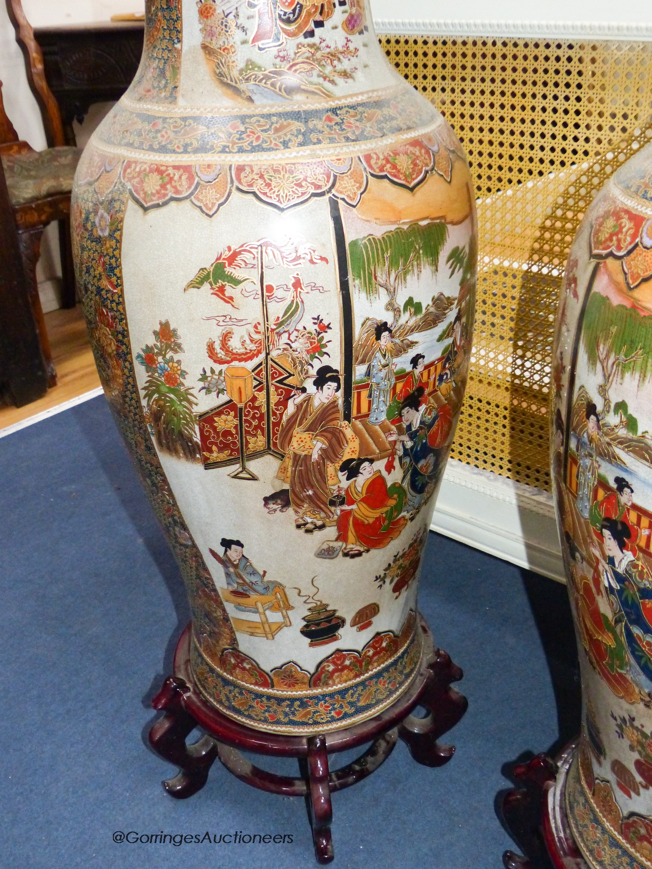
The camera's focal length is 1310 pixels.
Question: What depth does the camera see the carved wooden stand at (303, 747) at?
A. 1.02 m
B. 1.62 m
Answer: B.

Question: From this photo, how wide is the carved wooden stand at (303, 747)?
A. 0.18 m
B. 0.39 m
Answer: B.

